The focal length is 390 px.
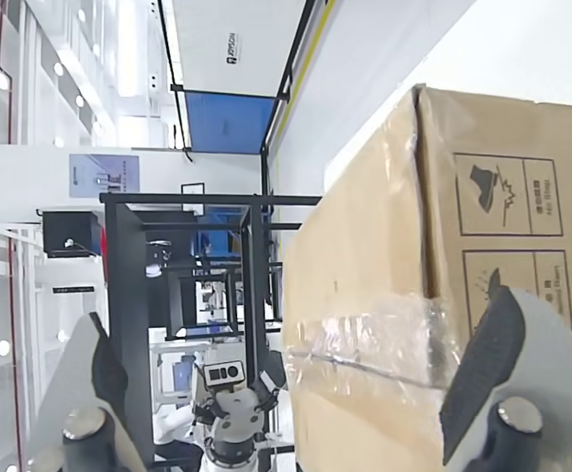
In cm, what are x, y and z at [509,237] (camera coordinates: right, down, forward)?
(9.3, 0.1, 15.5)

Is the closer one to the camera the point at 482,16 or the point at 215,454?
the point at 482,16

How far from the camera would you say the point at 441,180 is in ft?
0.512

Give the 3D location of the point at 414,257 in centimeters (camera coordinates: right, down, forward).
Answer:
(5.3, 1.0, 15.9)

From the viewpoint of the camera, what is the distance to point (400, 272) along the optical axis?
168mm

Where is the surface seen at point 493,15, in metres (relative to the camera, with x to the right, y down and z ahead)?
(0.186, -0.199, 0.345)

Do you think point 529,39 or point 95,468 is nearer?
point 95,468

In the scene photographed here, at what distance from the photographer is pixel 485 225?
6.09 inches

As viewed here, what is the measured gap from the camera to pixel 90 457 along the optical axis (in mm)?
68

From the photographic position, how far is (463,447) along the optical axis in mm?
69

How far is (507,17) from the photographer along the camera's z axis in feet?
1.073

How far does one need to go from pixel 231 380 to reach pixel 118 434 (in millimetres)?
492

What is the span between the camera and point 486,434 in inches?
2.55

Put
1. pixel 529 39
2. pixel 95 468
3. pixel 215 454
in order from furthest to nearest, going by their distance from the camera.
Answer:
pixel 215 454, pixel 529 39, pixel 95 468

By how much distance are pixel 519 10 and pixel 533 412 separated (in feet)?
1.186

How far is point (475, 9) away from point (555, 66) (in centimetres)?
13.7

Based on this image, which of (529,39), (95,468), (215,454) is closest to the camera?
(95,468)

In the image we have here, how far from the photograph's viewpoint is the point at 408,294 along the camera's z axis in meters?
0.161

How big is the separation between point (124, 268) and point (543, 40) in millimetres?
859

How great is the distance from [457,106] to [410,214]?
51 millimetres

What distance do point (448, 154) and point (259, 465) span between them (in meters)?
0.518

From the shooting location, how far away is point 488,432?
0.213 feet
